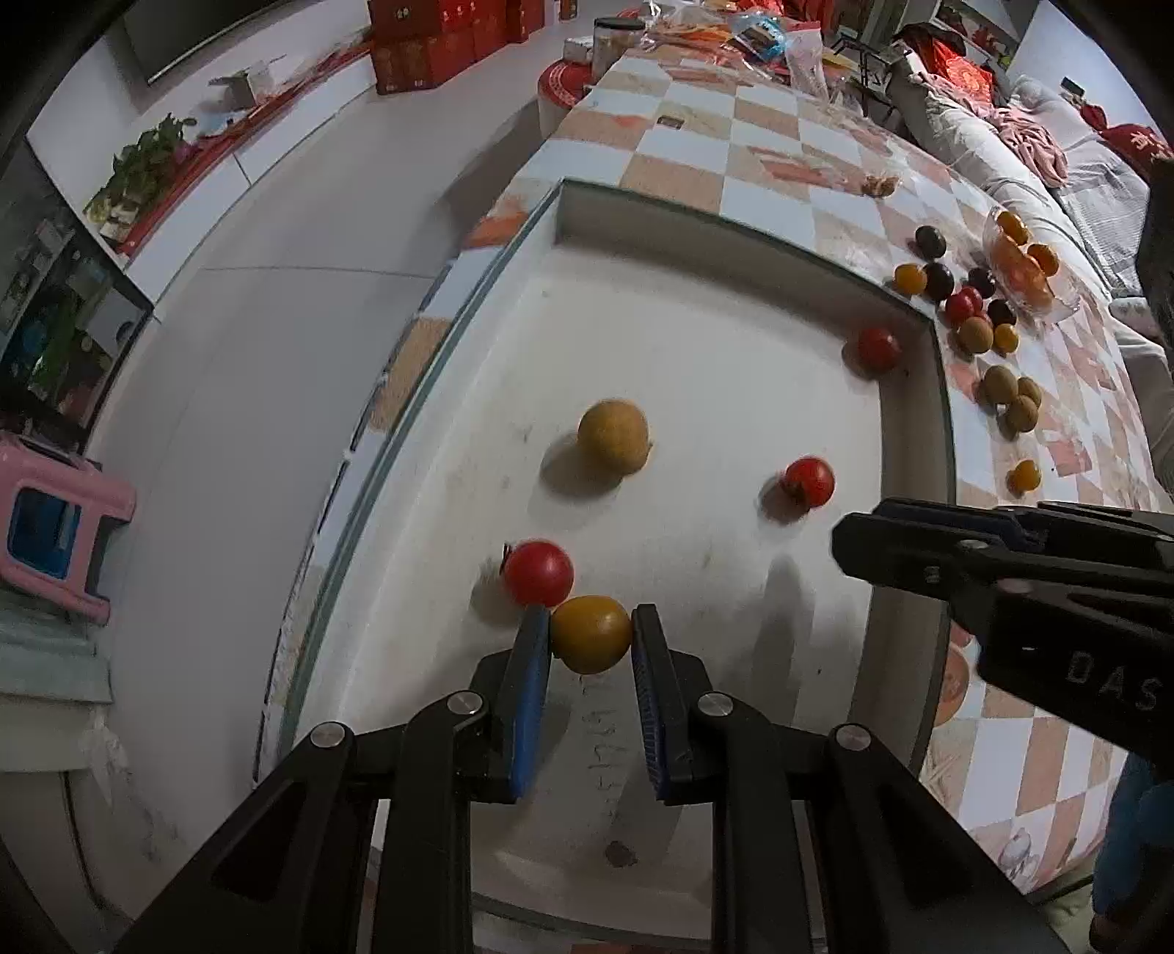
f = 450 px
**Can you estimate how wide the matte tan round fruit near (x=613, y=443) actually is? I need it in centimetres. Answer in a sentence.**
To fit around the matte tan round fruit near (x=613, y=443), the fingers should spread 2.6 cm.

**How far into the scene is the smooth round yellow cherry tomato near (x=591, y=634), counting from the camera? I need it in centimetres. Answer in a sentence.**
The depth of the smooth round yellow cherry tomato near (x=591, y=634) is 11.2 cm.

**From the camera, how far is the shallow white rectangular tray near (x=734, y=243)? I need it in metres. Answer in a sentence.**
Measured from the camera, the shallow white rectangular tray near (x=734, y=243) is 0.194 m away.

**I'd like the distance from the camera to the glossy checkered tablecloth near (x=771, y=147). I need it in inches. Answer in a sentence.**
The estimated depth of the glossy checkered tablecloth near (x=771, y=147) from the camera is 10.8 in.

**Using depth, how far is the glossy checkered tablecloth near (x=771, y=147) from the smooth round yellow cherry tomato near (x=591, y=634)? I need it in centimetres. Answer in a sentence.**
From the glossy checkered tablecloth near (x=771, y=147) to the smooth round yellow cherry tomato near (x=591, y=634) it is 40.0 cm.

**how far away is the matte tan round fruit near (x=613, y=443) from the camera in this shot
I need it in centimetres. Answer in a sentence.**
The matte tan round fruit near (x=613, y=443) appears at a camera distance of 15.0 cm.

